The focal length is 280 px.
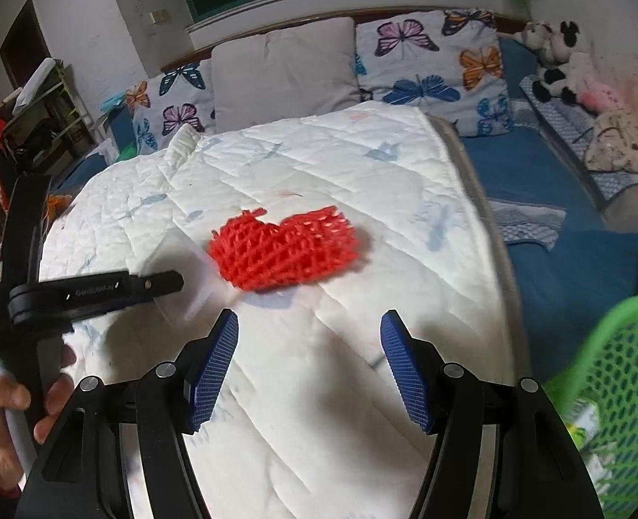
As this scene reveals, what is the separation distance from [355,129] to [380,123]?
3.6 cm

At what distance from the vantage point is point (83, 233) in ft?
1.161

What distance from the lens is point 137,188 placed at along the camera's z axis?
14.89 inches

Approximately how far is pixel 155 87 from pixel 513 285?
4.369 feet

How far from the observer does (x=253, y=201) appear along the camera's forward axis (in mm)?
286

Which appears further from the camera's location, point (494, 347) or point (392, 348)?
point (494, 347)

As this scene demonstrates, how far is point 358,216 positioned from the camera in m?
0.240

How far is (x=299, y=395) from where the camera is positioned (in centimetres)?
15.7

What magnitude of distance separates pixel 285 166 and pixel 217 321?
9.86 inches

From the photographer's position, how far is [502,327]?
154mm

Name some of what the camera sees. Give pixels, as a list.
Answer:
- green mesh basket (615,404)
- blurred clear container (189,277)

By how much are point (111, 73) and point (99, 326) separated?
1698 millimetres

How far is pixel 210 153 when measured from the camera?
391 mm

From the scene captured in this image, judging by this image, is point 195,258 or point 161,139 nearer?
point 195,258

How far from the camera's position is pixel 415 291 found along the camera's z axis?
18.4cm

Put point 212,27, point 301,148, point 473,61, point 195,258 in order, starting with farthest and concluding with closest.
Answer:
point 212,27
point 473,61
point 301,148
point 195,258

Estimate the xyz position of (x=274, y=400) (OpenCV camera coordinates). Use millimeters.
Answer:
(-27, 88, 157)

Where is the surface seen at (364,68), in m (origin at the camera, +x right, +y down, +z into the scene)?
(0.162, -0.638, 0.773)
